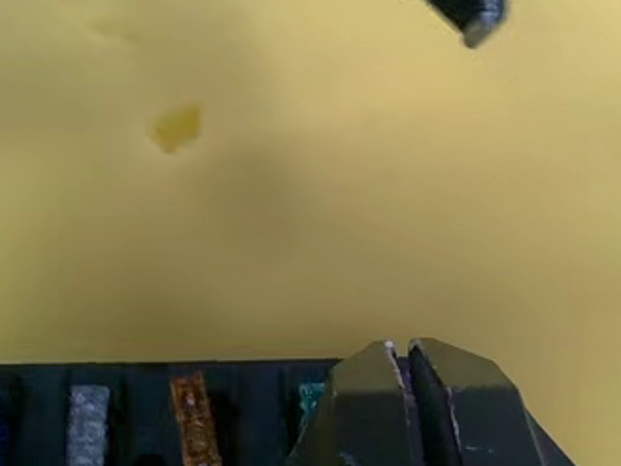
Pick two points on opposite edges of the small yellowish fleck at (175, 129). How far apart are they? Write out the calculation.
Real span ≈ 1.2 cm
Endpoints: (153, 141), (200, 117)
Span in the image = sqrt((200 - 153)^2 + (141 - 117)^2) = 53 px
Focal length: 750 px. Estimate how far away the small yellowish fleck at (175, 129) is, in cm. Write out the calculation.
Depth = focal length * real span / span in the image = 750 * 1.2 / 53 = 17.0 cm
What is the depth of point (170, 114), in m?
0.163
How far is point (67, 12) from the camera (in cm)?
17.4
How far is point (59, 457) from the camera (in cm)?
10.5
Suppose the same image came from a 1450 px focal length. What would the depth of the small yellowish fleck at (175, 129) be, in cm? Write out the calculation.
Depth = focal length * real span / span in the image = 1450 * 1.2 / 53 = 32.8 cm
